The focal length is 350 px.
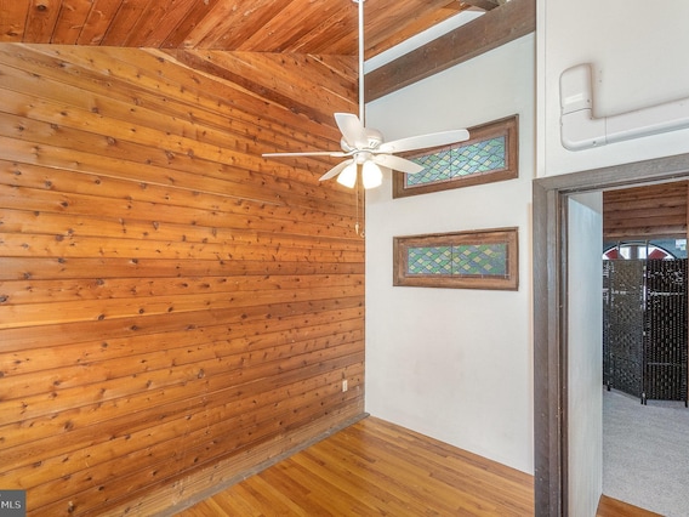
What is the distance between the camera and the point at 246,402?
2.93m

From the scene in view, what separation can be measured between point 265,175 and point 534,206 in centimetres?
212

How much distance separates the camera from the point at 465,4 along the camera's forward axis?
312 centimetres

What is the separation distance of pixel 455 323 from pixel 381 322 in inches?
34.9

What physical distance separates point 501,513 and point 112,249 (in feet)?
10.4

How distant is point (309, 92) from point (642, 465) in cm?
462

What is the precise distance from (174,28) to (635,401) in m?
6.63

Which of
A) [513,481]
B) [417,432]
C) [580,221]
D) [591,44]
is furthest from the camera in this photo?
[417,432]

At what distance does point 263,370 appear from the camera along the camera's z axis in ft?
10.1

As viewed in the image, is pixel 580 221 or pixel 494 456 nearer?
pixel 580 221

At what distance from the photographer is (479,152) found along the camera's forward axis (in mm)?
3324

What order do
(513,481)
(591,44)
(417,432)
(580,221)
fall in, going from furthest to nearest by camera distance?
(417,432), (513,481), (580,221), (591,44)

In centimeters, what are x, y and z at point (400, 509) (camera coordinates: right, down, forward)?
(39, 178, 251)

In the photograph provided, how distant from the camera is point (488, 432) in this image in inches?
125

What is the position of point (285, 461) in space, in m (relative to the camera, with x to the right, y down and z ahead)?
(-0.53, 1.79, 3.08)

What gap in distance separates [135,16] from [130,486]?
9.61 ft

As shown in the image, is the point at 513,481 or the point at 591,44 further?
the point at 513,481

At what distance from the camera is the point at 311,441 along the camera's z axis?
134 inches

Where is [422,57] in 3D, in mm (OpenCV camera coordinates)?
(776, -2015, 3557)

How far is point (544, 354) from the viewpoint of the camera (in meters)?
2.01

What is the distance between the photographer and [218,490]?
8.69 ft

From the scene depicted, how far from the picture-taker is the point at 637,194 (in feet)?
17.8

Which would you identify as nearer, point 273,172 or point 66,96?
point 66,96
